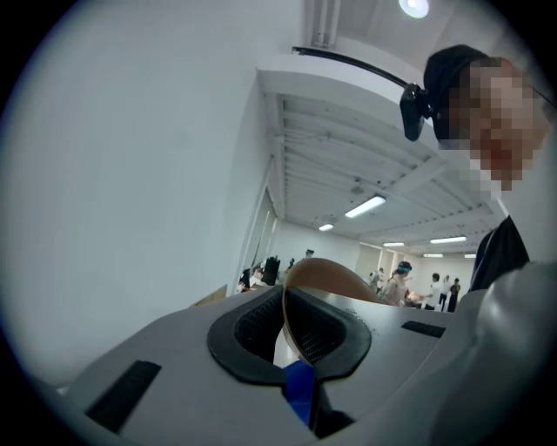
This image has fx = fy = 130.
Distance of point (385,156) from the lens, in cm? 129.9cm
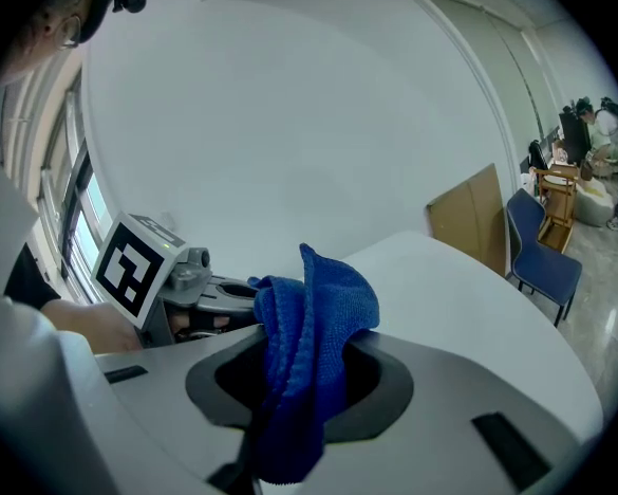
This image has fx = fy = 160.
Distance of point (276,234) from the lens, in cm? 63.5cm
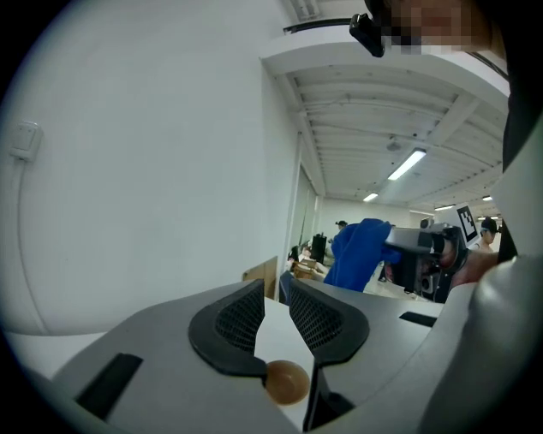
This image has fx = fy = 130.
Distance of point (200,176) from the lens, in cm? 52.0cm
